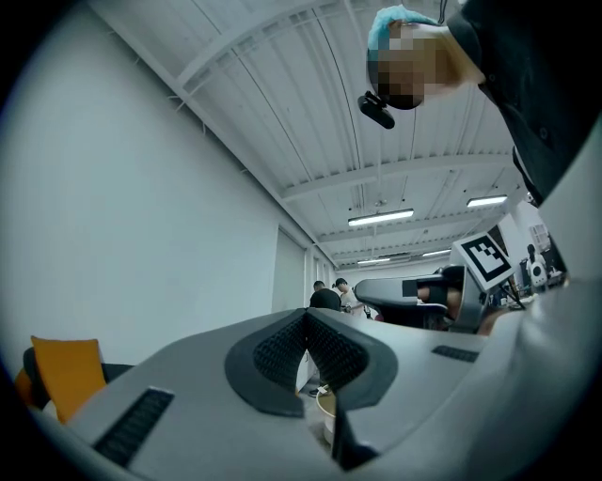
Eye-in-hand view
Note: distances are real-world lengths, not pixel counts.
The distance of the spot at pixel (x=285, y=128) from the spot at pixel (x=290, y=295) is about 2.56 meters.
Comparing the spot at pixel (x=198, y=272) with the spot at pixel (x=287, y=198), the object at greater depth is the spot at pixel (x=287, y=198).
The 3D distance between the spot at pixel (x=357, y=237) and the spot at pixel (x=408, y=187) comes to 1.61 meters.
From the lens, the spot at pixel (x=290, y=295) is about 2.56 meters away.
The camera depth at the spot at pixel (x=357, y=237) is 3.33 meters.
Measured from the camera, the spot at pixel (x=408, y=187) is 2.01 meters away.
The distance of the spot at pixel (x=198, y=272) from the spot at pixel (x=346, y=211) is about 2.55 meters.
